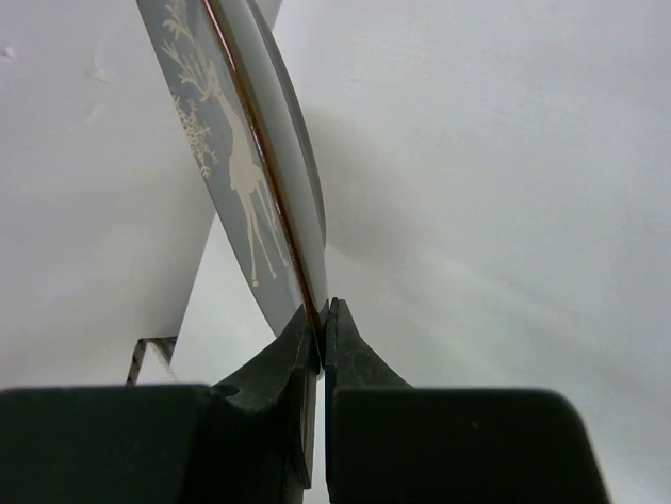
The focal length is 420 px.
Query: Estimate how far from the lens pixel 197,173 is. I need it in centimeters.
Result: Estimated at 44.9 centimeters.
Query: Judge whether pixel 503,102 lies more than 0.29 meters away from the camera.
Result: no
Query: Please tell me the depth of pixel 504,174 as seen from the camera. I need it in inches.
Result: Roughly 8.8 inches from the viewpoint.
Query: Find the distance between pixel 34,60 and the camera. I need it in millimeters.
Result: Roughly 324 millimeters from the viewpoint.
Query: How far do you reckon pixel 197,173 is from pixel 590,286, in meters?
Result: Close to 0.382 meters.
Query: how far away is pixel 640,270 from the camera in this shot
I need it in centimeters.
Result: Pixel 640,270 sits about 17.9 centimeters away.
